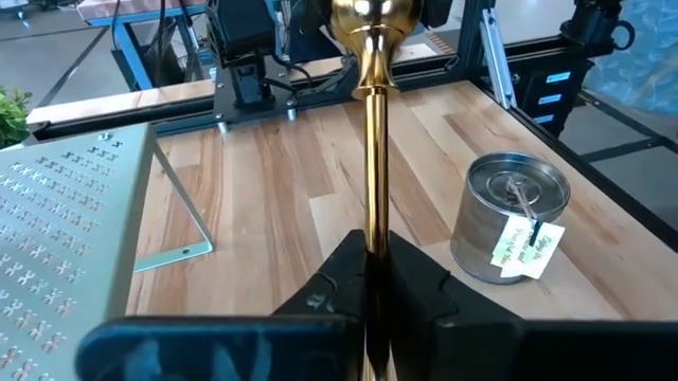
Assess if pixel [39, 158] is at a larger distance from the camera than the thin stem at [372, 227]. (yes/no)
yes
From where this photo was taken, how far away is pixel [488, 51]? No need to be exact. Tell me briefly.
Roughly 530 mm.
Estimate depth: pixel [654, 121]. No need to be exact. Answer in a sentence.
The depth is 1994 mm.
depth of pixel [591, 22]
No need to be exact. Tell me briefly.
About 596 mm.
